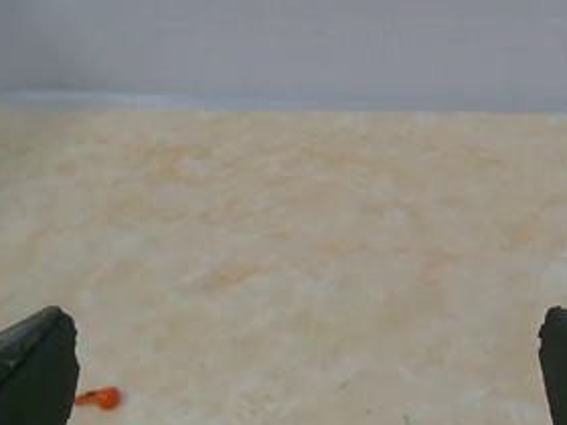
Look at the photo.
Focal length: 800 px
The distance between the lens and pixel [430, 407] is 48.0 cm.
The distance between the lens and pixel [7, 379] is 11.9 cm.
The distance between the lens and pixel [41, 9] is 86.1 cm.
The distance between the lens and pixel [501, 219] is 61.1 cm.
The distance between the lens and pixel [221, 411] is 51.0 cm.
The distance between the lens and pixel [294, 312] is 57.2 cm.
